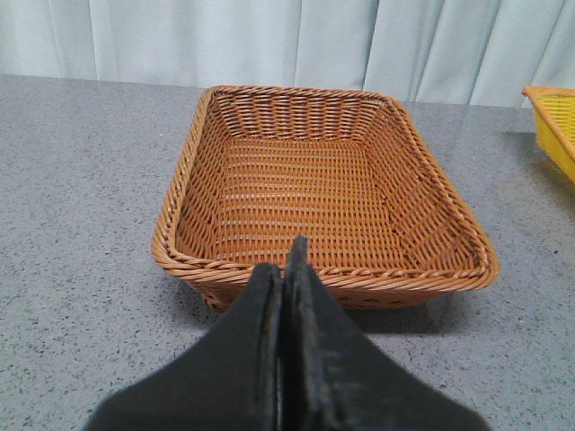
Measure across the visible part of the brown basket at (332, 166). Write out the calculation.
True size ≈ 24.3 cm
Opposite edges: (166, 198), (458, 195)
Size in pixels = √((458 - 166)² + (198 - 195)²) = 292 px
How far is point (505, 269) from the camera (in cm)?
40.5
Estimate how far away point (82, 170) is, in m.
0.49
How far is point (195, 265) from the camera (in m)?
0.28
